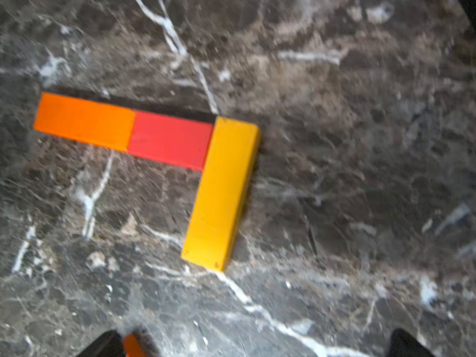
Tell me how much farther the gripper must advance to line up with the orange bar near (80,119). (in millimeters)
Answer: About 142 mm.
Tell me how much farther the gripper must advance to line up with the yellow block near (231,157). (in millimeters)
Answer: About 104 mm.
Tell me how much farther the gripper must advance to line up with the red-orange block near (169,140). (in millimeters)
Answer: About 119 mm.
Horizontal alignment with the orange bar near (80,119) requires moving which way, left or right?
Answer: Left.
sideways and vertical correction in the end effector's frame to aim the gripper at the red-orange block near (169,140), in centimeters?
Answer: Left by 5.7 cm; up by 3.1 cm.
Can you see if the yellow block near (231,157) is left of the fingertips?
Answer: Yes.
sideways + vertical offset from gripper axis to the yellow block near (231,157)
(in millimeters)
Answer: Left by 14 mm; up by 25 mm.
